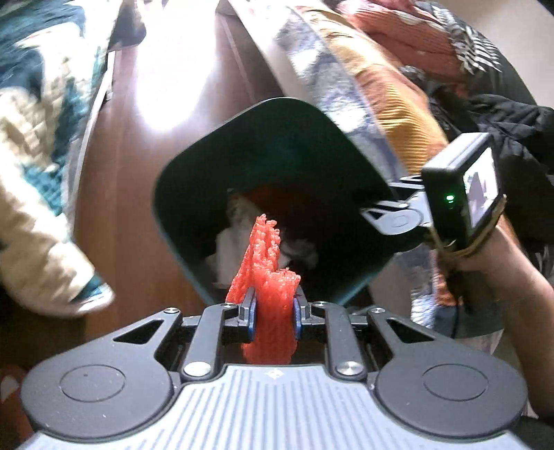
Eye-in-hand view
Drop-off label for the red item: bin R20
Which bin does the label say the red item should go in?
The label says it should go in bin R20.
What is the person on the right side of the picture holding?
It's a black handheld device with a small screen, possibly another gripper.
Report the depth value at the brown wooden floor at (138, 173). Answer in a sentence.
Relative to the camera, the brown wooden floor at (138, 173) sits at a depth of 510 mm.
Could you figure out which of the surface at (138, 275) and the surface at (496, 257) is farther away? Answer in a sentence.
Ranking the surface at (138, 275) and the surface at (496, 257) by depth, the farther comes out as the surface at (138, 275).
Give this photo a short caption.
Gripper holding something red over a dark bin
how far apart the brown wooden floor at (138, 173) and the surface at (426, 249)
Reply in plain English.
Straight-line distance, the brown wooden floor at (138, 173) to the surface at (426, 249): 572 mm.
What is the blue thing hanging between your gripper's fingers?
It's red, not blue: a crumpled cloth-like item.
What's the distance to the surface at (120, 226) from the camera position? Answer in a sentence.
By my estimate, the surface at (120, 226) is 445 mm from the camera.
